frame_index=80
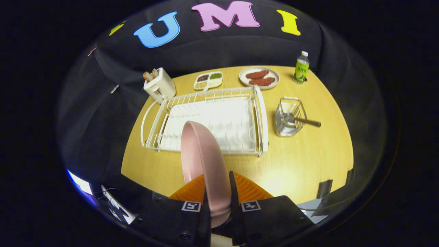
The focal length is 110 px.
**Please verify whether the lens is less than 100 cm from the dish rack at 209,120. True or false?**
true

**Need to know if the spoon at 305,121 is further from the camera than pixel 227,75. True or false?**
false

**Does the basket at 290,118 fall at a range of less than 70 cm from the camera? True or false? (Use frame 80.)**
true

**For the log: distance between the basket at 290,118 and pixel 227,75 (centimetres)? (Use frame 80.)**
43.6 cm

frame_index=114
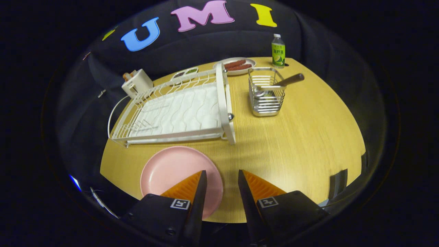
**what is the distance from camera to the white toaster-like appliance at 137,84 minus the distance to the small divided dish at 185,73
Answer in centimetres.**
-14.2 cm

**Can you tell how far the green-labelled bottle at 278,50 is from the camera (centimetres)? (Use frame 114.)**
32.6 cm

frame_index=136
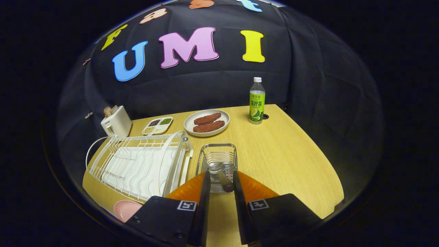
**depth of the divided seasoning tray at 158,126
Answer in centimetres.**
51.2 cm

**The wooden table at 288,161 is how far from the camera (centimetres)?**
27.5 cm

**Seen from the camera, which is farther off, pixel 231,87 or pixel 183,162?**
pixel 231,87

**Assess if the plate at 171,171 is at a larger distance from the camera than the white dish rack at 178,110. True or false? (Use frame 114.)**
false

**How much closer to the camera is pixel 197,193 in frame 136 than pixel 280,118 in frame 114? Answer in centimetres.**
16.4 cm

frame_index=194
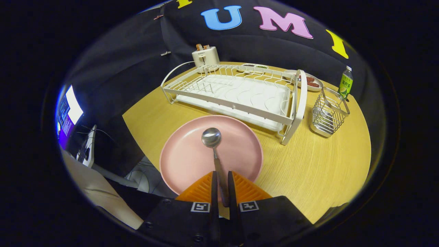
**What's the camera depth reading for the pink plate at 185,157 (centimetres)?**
21.5 cm

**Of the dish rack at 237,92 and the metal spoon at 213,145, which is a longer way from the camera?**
the dish rack

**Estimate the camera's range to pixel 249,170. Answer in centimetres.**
17.5 cm

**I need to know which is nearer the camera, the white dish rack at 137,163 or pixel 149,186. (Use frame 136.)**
pixel 149,186

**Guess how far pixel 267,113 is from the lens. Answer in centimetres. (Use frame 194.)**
17.8 cm

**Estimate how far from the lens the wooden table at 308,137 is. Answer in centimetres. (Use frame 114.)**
20.4 cm

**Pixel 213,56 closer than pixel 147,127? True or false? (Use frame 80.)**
false

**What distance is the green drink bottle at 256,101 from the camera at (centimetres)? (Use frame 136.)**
40.6 cm

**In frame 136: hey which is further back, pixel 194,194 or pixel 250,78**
pixel 250,78

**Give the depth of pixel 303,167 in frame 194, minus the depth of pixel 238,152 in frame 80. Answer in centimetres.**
-17.1 cm

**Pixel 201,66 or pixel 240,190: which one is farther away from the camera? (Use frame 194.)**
pixel 201,66

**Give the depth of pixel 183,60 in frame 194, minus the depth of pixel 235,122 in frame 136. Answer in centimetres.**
34.4 cm

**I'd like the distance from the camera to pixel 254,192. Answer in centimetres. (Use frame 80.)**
8.4 cm

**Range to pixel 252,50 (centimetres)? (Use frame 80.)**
53.3 cm

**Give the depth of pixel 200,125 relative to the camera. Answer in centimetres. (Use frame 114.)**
29.0 cm

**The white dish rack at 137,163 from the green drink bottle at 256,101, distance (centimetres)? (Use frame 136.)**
52.0 cm

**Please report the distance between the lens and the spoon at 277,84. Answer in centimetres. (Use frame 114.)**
19.0 cm

